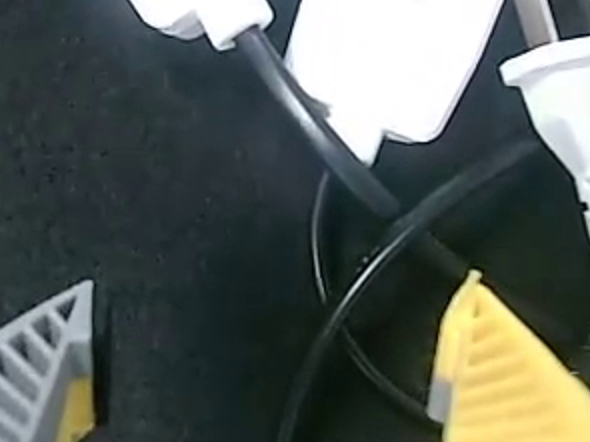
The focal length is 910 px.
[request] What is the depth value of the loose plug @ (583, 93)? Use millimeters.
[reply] About 157 millimeters
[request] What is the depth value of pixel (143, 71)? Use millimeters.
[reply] About 168 millimeters
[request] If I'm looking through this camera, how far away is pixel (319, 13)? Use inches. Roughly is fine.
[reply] About 6 inches
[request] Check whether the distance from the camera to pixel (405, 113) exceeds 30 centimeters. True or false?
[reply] False
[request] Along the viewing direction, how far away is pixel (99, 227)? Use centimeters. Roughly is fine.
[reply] About 16 centimeters
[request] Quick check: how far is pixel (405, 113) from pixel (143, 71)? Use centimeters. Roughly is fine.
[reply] About 5 centimeters
